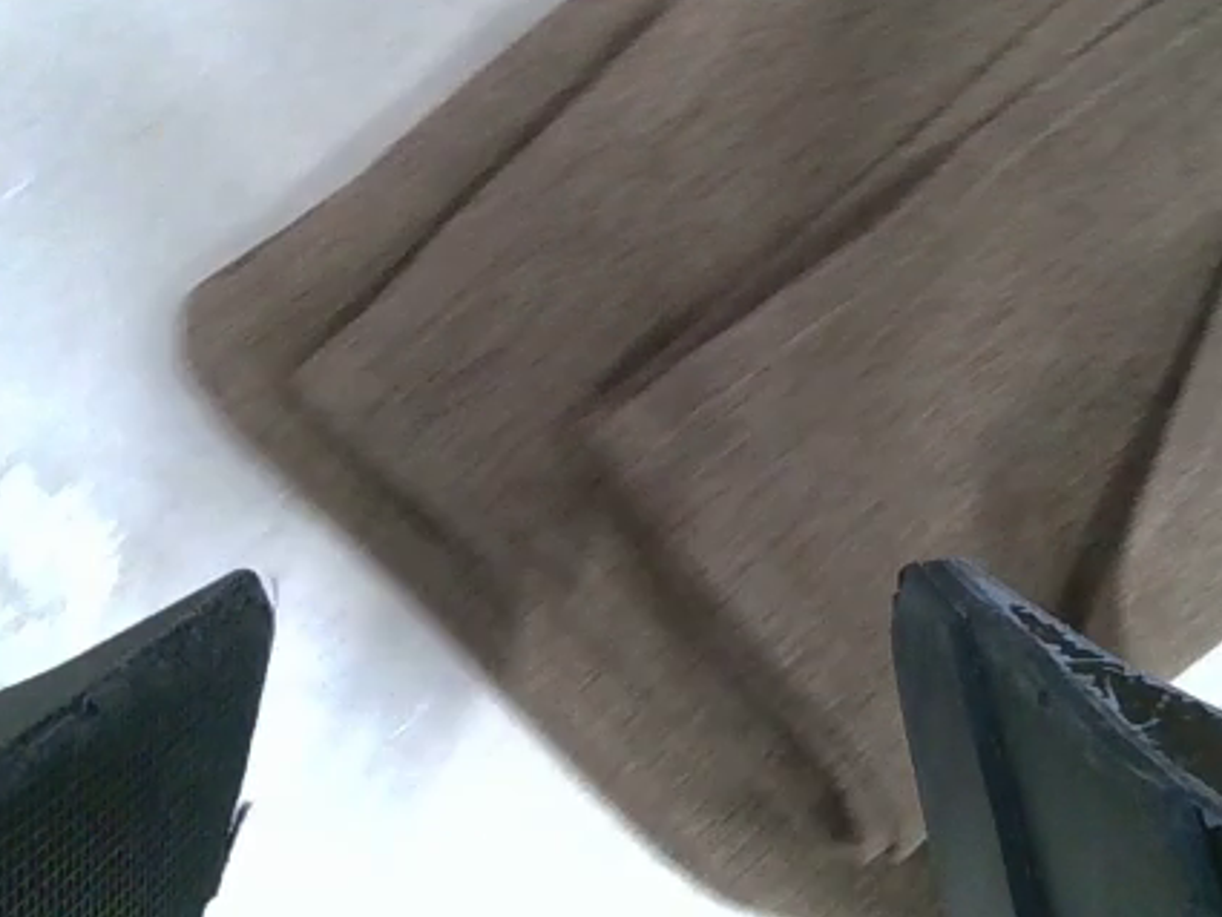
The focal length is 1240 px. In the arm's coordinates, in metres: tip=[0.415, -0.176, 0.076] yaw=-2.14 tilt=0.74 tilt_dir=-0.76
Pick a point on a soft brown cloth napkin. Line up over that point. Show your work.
Soft brown cloth napkin: at (981, 228)
Spot straight below the gripper: (559, 506)
Offset right in the image ≈ 0.070 m
Offset up in the image ≈ 0.045 m
Image right, in the arm's axes = (cos(yaw), sin(yaw)) = (cos(-2.14), sin(-2.14)) = (-0.539, -0.842)
Image up, in the arm's axes = (-sin(yaw), cos(yaw)) = (0.842, -0.539)
Move = offset right × image right + offset up × image up = 0.070 × (-0.539, -0.842) + 0.045 × (0.842, -0.539) = (0.000, -0.083) m
New position = tip + move = (0.415, -0.176) + (0.000, -0.083) = (0.415, -0.259) m
Length of the move = √(0.000² + (-0.083)²) = 0.083 m
Lined up before the move (within 0.02 m)? 0.083 ≥ 0.02, so no
